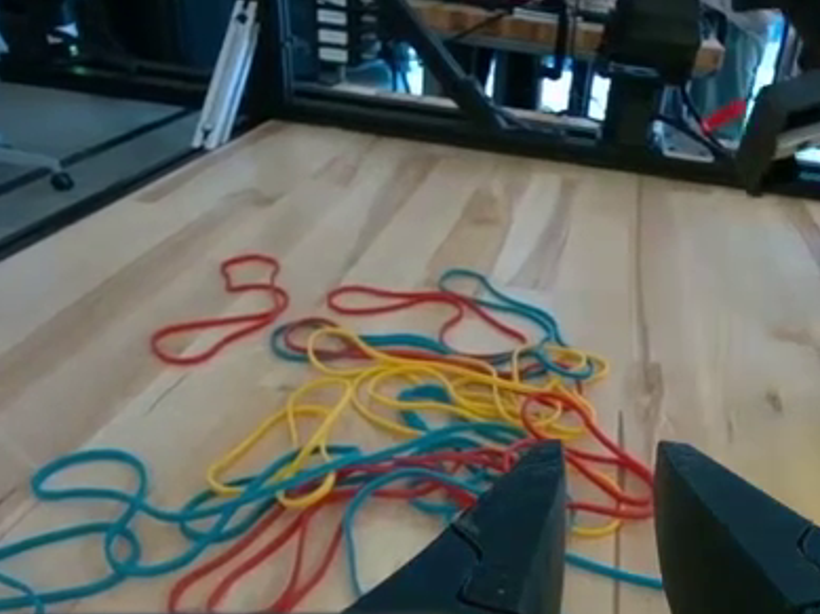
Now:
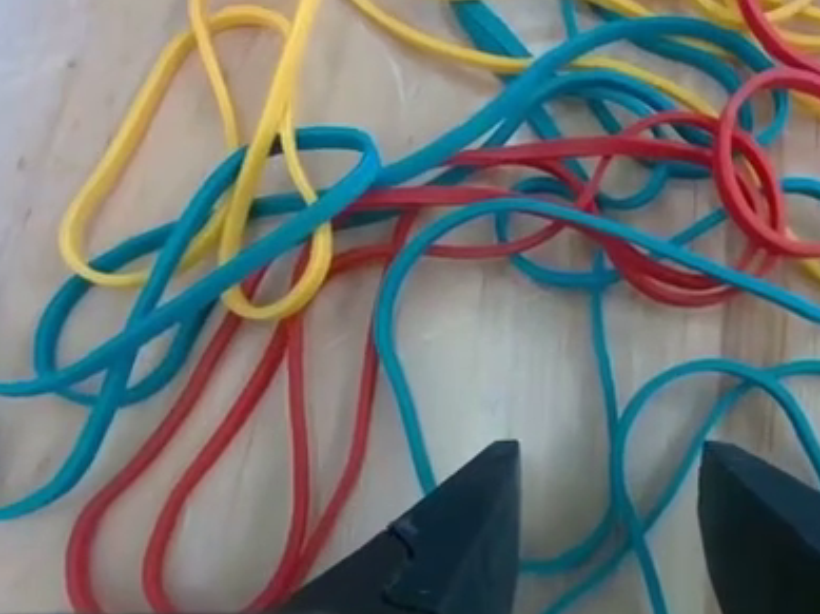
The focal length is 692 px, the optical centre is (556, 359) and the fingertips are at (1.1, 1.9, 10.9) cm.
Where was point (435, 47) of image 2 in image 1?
[391, 426]
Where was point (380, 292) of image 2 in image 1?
[351, 503]
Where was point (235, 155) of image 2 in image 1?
[295, 450]
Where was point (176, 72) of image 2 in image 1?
[274, 424]
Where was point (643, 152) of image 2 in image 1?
[473, 462]
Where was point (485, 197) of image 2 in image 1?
[406, 469]
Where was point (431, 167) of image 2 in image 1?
[383, 458]
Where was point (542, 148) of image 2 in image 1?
[431, 457]
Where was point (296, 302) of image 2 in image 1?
[309, 500]
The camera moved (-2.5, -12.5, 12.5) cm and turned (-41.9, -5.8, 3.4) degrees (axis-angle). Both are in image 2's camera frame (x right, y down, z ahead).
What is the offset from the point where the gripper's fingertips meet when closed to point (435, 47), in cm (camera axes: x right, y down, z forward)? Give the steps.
Same point in image 1: (391, 426)
Lens distortion: small
Corrected for the turn = (391, 426) rotated by (41.9, 5.8, -3.4) degrees = (425, -135)
Shift in y = -135 − 47 = -182 px
Pixels from centre = -135 − 359 = -494 px
Depth = (focal length × move down − pixels from centre × move ahead) / shift = (692 × (-12.5) − (-494) × 12.5) / (-182) = (-8650 − (-6175)) / (-182) = -2475 / (-182) = 13.6 cm
Right of the camera = (x − centre x) × depth / focal length = (435 − 556) × 13.6 / 692 = -2.4 cm
Down from the camera = (y − centre y) × depth / focal length = (47 − 359) × 13.6 / 692 = -6.1 cm
From the fingertips = (right, down, depth) − fingertips = (-2.4, -6.1, 13.6) − (1.1, 1.9, 10.9) = (-3.5, -8.0, 2.7) cm
Between the fingers? no
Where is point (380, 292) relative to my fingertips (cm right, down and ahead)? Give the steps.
Same point in image 1: (351, 503)
Lens distortion: small
Corrected for the turn = (351, 503) rotated by (41.9, 5.8, -3.4) degrees = (401, -28)
Shift in y = -28 − 292 = -320 px
Pixels from centre = -28 − 359 = -387 px
Depth = (focal length × move down − pixels from centre × move ahead) / shift = (692 × (-12.5) − (-387) × 12.5) / (-320) = (-8650 − (-4837.5)) / (-320) = -3812.5 / (-320) = 11.9 cm
Right of the camera = (x − centre x) × depth / focal length = (380 − 556) × 11.9 / 692 = -3.0 cm
Down from the camera = (y − centre y) × depth / focal length = (292 − 359) × 11.9 / 692 = -1.2 cm
From the fingertips = (right, down, depth) − fingertips = (-3.0, -1.2, 11.9) − (1.1, 1.9, 10.9) = (-4.1, -3.1, 1.0) cm
Between the fingers? no
